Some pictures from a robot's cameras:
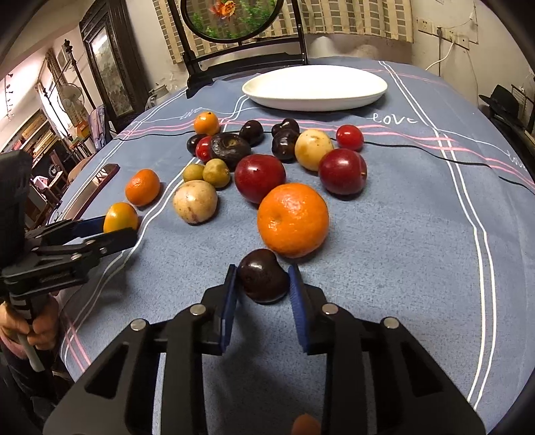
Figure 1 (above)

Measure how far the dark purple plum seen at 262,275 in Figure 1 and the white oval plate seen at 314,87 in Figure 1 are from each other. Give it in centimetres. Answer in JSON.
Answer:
{"result_cm": 36.4}
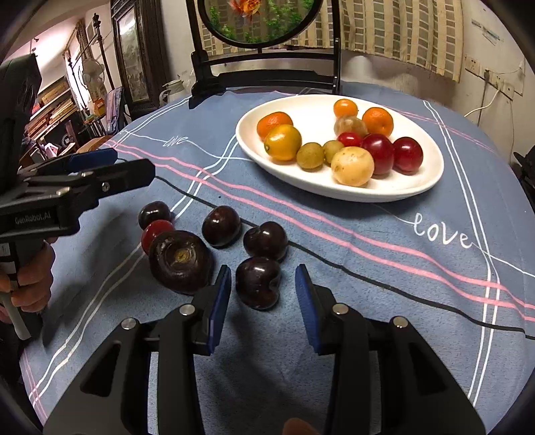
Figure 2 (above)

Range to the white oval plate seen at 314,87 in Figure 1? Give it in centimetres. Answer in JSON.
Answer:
{"result_cm": 32.3}
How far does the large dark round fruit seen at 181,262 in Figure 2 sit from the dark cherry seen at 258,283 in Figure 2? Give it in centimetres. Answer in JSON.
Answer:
{"result_cm": 5.6}
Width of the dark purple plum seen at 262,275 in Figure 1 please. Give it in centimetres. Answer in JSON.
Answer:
{"result_cm": 2.5}
